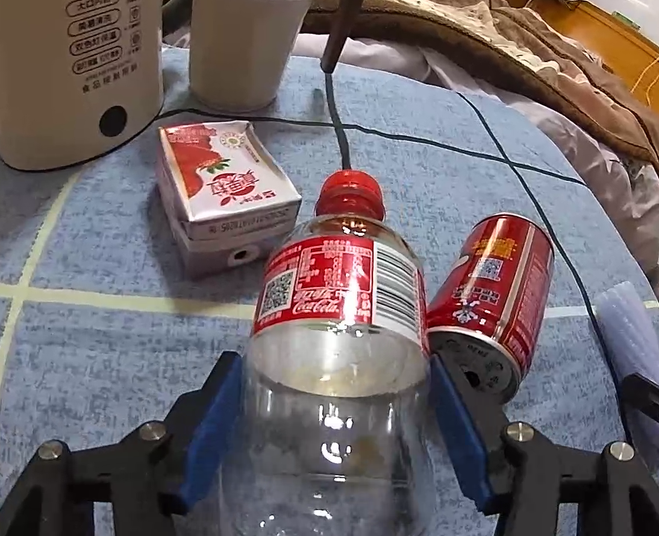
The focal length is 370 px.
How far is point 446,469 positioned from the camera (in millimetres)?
132

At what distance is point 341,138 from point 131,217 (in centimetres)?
15.2

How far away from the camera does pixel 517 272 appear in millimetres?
141

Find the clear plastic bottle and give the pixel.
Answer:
[334,372]

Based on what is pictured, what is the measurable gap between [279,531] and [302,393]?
3.7 centimetres

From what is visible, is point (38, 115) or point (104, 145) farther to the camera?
point (104, 145)

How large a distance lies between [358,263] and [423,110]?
0.258 metres

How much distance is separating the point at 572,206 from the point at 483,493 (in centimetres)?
31.7

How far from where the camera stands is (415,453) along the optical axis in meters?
0.091

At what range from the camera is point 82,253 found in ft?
0.493

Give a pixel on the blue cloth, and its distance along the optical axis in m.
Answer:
(69, 342), 0.124 m

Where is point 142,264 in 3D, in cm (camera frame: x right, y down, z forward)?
(-8.7, -0.1, 15.6)

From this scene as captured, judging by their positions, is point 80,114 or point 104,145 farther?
point 104,145

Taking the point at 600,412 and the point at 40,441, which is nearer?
the point at 40,441

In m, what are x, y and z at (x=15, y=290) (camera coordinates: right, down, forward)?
(-0.147, 0.011, 0.127)

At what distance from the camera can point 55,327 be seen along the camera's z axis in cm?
12.5

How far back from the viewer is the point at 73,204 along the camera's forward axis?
6.54 inches

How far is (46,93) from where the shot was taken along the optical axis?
0.144 meters

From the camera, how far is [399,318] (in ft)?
0.353
